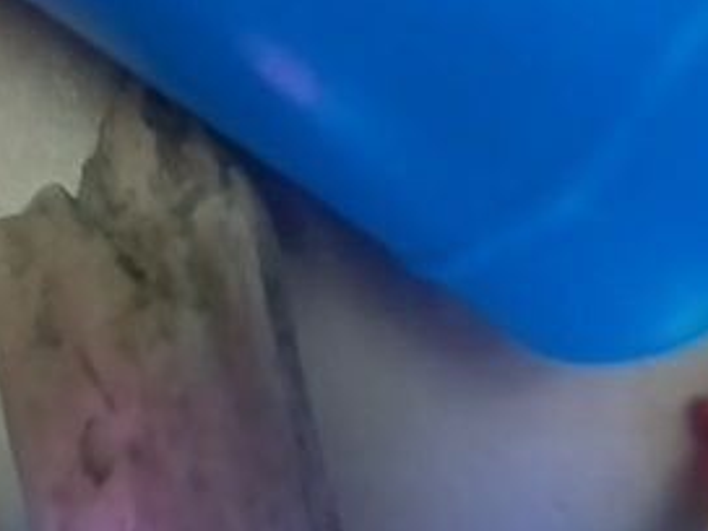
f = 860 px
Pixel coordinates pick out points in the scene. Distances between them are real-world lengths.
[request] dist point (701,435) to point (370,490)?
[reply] 1.0 in
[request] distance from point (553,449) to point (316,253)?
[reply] 0.9 in
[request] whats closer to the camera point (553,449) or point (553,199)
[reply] point (553,199)
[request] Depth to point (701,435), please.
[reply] 2.6 in
